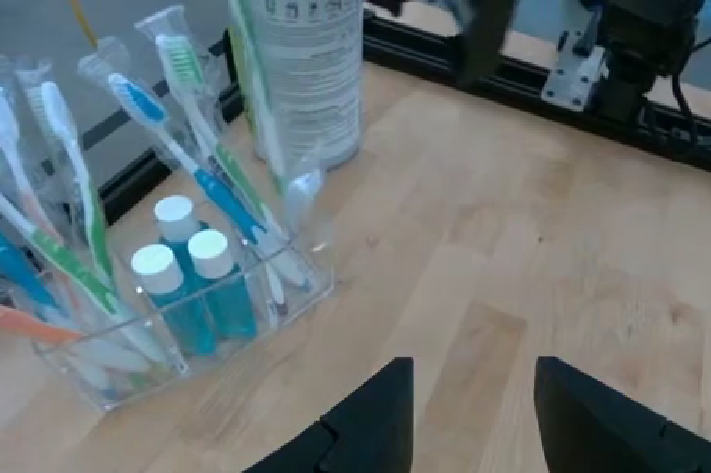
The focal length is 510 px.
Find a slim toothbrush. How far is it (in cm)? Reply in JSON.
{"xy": [142, 106], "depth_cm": 26.5}
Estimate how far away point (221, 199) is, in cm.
31.6
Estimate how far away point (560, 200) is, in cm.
49.2
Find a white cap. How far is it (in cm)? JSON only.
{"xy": [157, 267], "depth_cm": 28.0}
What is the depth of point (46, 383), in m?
0.33
